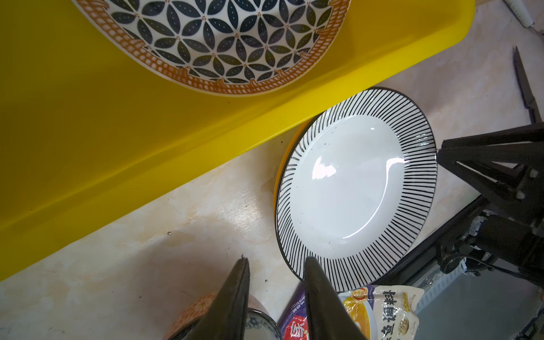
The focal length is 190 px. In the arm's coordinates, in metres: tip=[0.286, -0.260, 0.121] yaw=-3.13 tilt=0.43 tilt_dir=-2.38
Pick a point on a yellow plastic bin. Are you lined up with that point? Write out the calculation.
Yellow plastic bin: pixel (108, 135)
Going straight down, the gripper lands at: (238, 196)
Offset right in the image ≈ -0.100 m
Offset up in the image ≈ 0.062 m
Image right, in the arm's axes = (cos(yaw), sin(yaw)) = (cos(-3.13), sin(-3.13)) = (-1.000, -0.012)
Image up, in the arm's axes = (-sin(yaw), cos(yaw)) = (0.012, -1.000)
Move = offset right × image right + offset up × image up = -0.100 × (-1.000, -0.012) + 0.062 × (0.012, -1.000) = (0.101, -0.061) m
Target = tip + move = (0.286, -0.260) + (0.101, -0.061) = (0.387, -0.321) m
Length of the move = √(0.101² + (-0.061)²) = 0.118 m
Lined up (within 0.02 m)? 0.118 ≥ 0.02, so no
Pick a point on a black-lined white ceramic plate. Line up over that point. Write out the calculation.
Black-lined white ceramic plate: pixel (356, 184)
Going straight down, the gripper lands at: (238, 196)
Offset right in the image ≈ 0.141 m
Offset up in the image ≈ 0.001 m
Image right, in the arm's axes = (cos(yaw), sin(yaw)) = (cos(-3.13), sin(-3.13)) = (-1.000, -0.012)
Image up, in the arm's axes = (-sin(yaw), cos(yaw)) = (0.012, -1.000)
Move = offset right × image right + offset up × image up = 0.141 × (-1.000, -0.012) + 0.001 × (0.012, -1.000) = (-0.141, -0.003) m
Target = tip + move = (0.286, -0.260) + (-0.141, -0.003) = (0.145, -0.263) m
Length of the move = √((-0.141)² + (-0.003)²) = 0.141 m
Lined up already (within 0.02 m)? 0.141 ≥ 0.02, so no
